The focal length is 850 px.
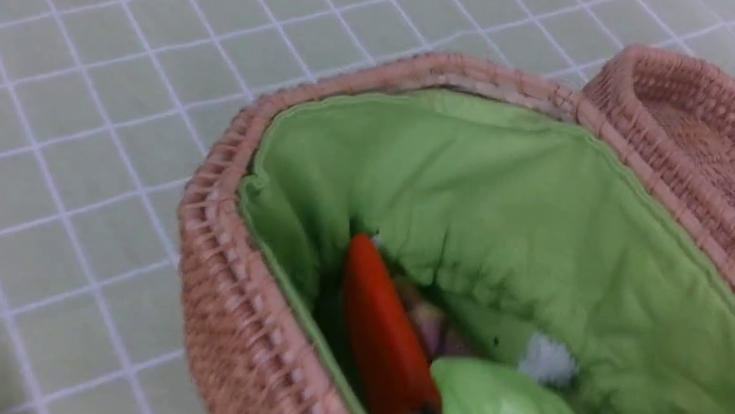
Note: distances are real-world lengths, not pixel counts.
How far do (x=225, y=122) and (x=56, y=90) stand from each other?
0.098 meters

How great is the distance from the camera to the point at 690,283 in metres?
0.316

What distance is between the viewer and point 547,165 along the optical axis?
354 mm

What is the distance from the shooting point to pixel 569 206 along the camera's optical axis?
35.4 centimetres

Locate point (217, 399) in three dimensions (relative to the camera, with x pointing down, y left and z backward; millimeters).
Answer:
(76, 60, -330)

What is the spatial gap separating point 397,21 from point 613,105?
216 millimetres

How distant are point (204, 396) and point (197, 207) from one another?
0.354 ft

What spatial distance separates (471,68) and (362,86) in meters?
0.047

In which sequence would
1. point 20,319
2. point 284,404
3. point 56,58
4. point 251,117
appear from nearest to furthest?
1. point 284,404
2. point 251,117
3. point 20,319
4. point 56,58

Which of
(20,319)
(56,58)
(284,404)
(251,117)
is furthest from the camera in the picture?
(56,58)

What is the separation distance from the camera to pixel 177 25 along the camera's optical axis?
53.4 centimetres

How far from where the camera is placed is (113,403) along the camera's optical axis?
0.373 meters

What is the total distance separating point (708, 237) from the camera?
0.321 metres

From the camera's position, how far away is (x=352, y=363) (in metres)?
0.378

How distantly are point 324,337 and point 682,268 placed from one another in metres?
0.156

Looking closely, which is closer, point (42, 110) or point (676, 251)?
point (676, 251)

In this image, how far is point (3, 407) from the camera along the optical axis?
36.5cm

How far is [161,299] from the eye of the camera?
410 mm

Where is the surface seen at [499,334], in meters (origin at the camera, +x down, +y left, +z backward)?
(0.059, -0.061, -0.393)

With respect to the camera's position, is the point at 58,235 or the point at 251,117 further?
the point at 58,235

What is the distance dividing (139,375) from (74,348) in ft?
0.110

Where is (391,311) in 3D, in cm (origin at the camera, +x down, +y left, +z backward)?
(4.1, -1.0, -33.6)
